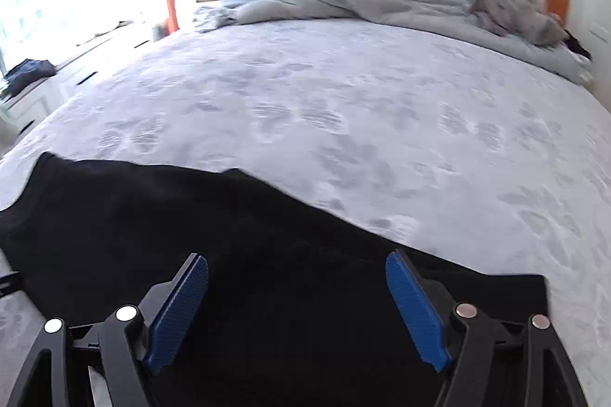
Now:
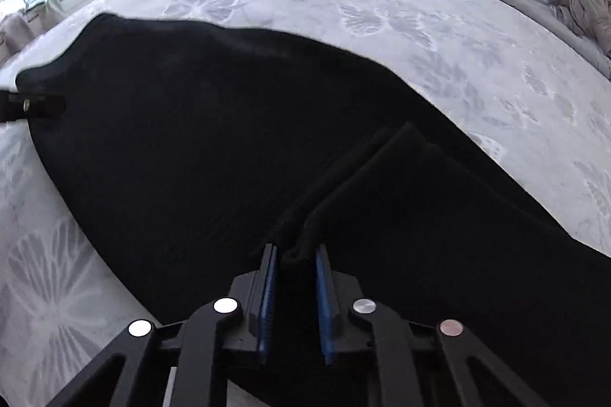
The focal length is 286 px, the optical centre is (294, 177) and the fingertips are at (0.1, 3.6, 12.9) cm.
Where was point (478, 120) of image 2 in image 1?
[387, 199]
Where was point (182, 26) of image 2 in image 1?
[109, 168]
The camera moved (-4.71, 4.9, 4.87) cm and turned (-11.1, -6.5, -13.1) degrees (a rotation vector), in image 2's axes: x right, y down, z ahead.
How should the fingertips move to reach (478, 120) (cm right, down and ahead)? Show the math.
In image 1: (387, 199)
Lens distortion: too large to triangulate
Depth by eye ≈ 22.6 cm
Right of the camera ≈ 17.4 cm
Down from the camera ≈ -5.4 cm
From the fingertips = (right, down, depth) - fingertips = (17.4, -5.4, 22.6) - (0.1, 3.6, 12.9) = (17.3, -9.0, 9.7) cm
Between the fingers? no
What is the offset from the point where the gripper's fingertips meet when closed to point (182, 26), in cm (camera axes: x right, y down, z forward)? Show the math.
In image 1: (109, 168)
Lens distortion: too large to triangulate
Depth by eye ≈ 23.2 cm
Right of the camera ≈ -10.9 cm
Down from the camera ≈ -14.6 cm
From the fingertips = (right, down, depth) - fingertips = (-10.9, -14.6, 23.2) - (0.1, 3.6, 12.9) = (-11.0, -18.2, 10.3) cm
Between the fingers? no
